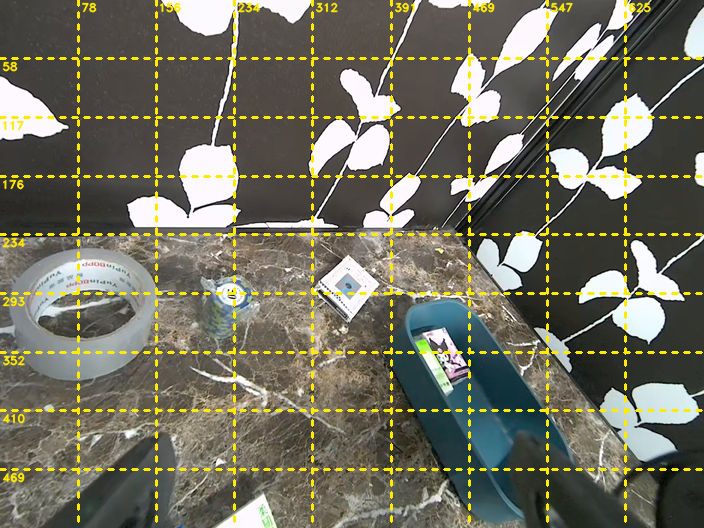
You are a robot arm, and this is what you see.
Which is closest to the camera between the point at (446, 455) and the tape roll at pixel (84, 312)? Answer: The tape roll at pixel (84, 312).
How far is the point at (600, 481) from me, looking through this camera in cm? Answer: 52.1 cm.
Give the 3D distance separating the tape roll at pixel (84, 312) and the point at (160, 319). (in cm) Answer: 6.3 cm.
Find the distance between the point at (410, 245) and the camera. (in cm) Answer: 68.9 cm.
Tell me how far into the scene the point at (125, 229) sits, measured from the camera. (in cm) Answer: 40.7 cm.
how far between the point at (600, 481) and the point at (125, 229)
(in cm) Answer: 75.0 cm.
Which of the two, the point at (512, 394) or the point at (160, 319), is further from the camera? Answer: The point at (512, 394).
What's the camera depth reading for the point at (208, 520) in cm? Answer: 26.5 cm.
